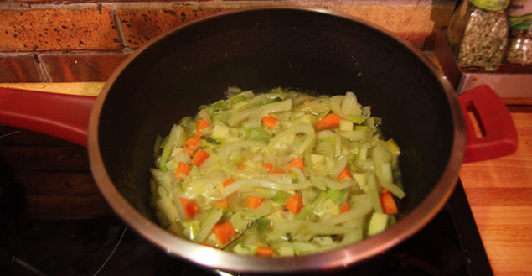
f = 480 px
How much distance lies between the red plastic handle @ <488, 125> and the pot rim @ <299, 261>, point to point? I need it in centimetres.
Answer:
21.5 centimeters.
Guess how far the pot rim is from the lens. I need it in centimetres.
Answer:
32.6 centimeters.
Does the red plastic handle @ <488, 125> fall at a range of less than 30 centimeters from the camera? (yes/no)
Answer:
No.
